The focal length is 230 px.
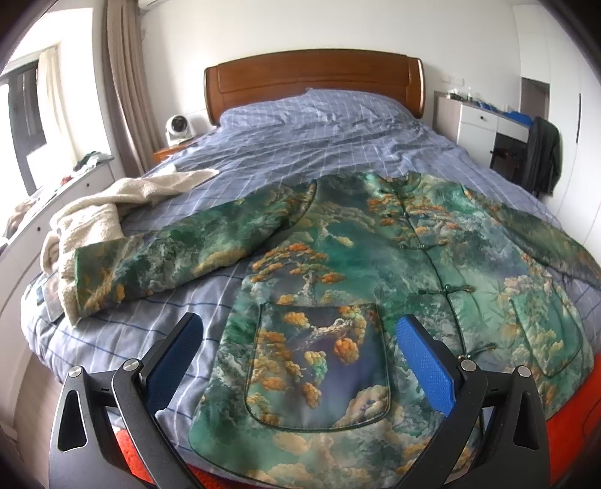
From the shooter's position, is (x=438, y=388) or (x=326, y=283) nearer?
(x=438, y=388)

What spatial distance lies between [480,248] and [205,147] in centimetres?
112.5

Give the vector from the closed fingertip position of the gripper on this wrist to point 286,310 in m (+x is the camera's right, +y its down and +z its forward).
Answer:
(-0.015, 0.035, 0.126)

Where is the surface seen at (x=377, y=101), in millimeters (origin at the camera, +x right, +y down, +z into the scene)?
(534, -1003, 1281)

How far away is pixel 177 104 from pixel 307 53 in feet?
4.245

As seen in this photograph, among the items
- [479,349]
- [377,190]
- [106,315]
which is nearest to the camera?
[479,349]

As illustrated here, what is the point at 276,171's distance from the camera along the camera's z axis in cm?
62.5

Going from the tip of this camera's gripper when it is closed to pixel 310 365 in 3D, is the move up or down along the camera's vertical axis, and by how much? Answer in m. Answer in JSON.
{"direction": "down", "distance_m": 0.077}

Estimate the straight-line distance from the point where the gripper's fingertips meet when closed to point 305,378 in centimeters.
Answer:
10.6

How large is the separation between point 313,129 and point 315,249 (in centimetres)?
102.8

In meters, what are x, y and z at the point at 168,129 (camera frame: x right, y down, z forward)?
(-1.154, -1.053, 1.619)

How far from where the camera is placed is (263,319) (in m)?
0.249

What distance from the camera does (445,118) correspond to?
141.1 cm

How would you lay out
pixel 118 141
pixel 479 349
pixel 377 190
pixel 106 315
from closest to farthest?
1. pixel 479 349
2. pixel 106 315
3. pixel 377 190
4. pixel 118 141

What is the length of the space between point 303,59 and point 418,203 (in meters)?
1.646

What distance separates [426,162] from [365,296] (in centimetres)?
64.7

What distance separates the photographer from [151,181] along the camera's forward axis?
546 millimetres

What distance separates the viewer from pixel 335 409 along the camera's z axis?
0.166 m

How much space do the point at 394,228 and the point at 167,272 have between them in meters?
0.377

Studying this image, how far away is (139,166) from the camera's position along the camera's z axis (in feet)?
5.522

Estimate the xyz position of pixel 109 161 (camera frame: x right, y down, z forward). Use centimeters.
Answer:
(-168.9, -78.1, 143.0)

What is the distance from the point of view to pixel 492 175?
592 mm

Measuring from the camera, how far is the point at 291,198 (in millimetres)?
445

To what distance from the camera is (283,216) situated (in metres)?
0.373

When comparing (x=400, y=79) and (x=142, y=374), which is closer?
(x=142, y=374)

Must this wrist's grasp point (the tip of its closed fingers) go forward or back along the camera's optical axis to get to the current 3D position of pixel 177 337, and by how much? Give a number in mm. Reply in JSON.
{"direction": "back", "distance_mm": 45}

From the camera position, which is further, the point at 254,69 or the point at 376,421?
the point at 254,69
